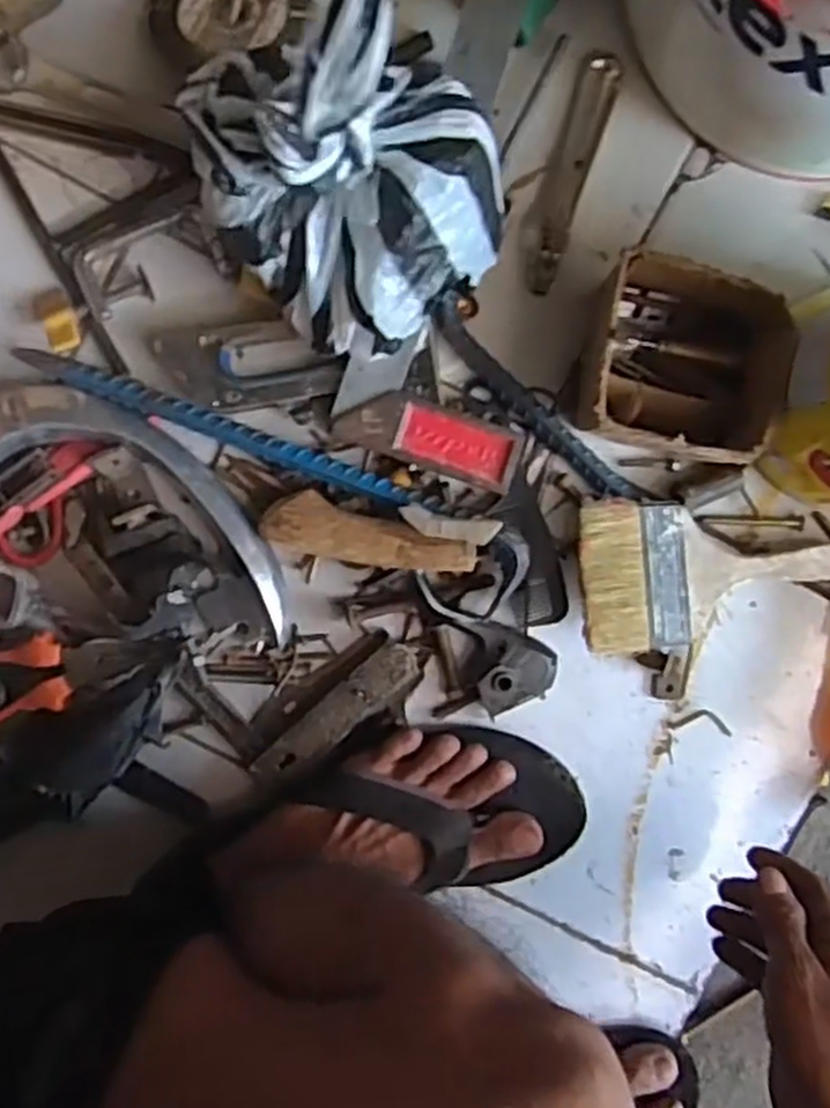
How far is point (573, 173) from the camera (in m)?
0.570
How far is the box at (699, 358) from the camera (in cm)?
55.2
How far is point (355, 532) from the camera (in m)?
0.547
